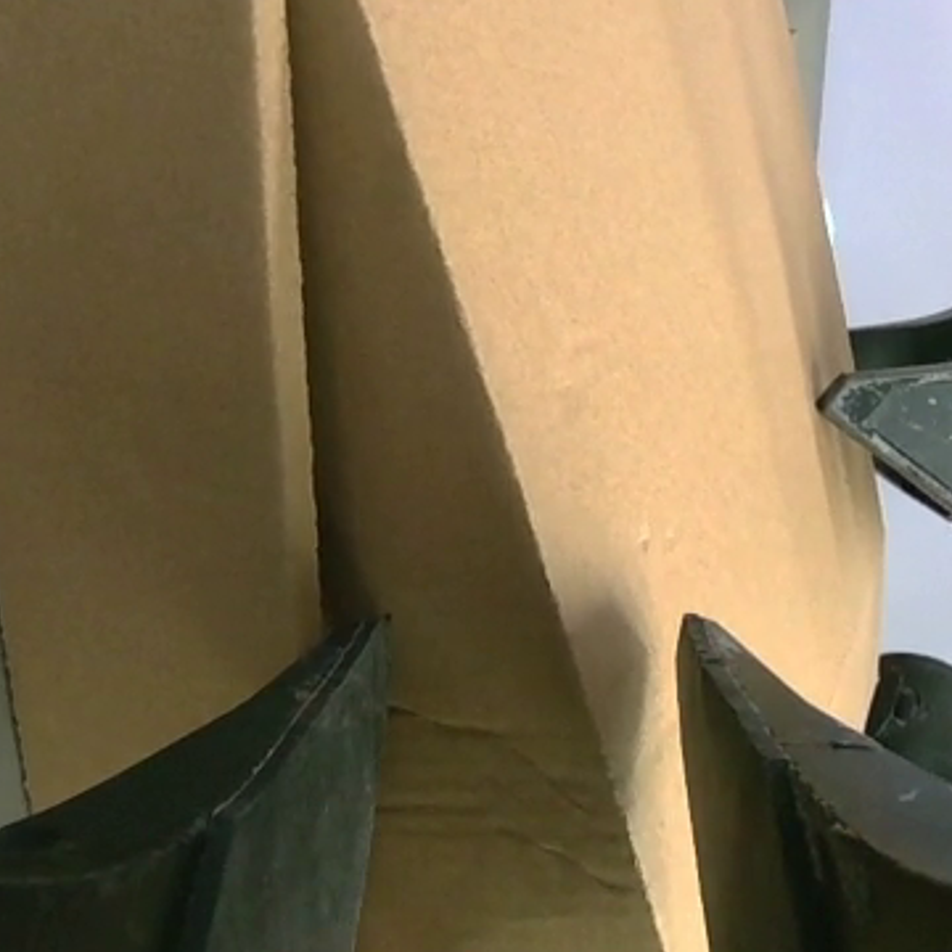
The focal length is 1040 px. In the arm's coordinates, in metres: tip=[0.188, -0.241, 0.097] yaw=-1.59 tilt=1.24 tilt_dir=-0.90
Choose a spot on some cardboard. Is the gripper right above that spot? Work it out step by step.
Cardboard: at (93, 14)
Where the gripper would land: (527, 640)
Error right in the image: about -0.027 m
Error up in the image: about 0.084 m
Image right, in the arm's axes = (cos(yaw), sin(yaw)) = (cos(-1.59), sin(-1.59)) = (-0.019, -1.000)
Image up, in the arm's axes = (-sin(yaw), cos(yaw)) = (1.000, -0.019)
Move = error right * image right + error up * image up = -0.027 * (-0.019, -1.000) + 0.084 * (1.000, -0.019) = (0.085, 0.025) m
New position = tip + move = (0.188, -0.241) + (0.085, 0.025) = (0.273, -0.216) m
Length of the move = sqrt(0.085^2 + 0.025^2) = 0.089 m
Lined up (within 0.02 m)? 0.089 >= 0.02, so no
